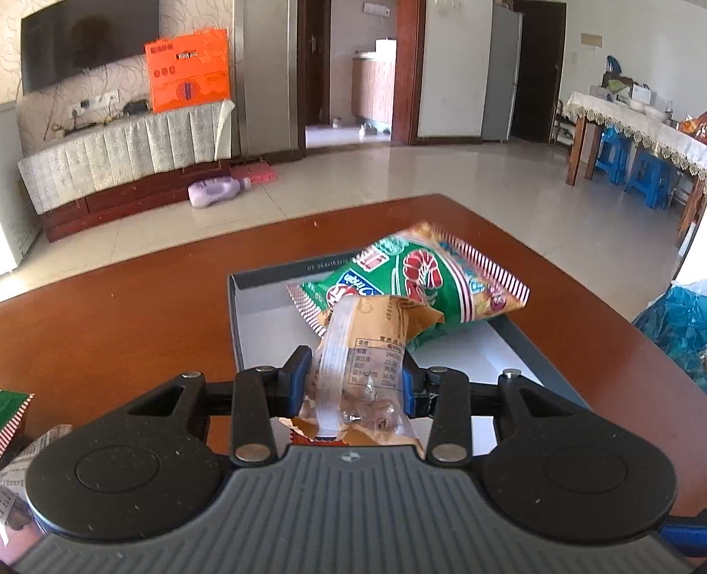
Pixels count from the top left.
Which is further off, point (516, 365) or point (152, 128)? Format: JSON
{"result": "point (152, 128)"}
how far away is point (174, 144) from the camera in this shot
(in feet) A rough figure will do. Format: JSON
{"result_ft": 4}
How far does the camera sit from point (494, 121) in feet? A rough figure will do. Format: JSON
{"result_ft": 9}
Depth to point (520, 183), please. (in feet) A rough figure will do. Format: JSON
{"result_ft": 6}
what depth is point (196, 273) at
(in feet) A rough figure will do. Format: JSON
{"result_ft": 1}
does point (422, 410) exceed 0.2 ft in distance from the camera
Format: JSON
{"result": true}
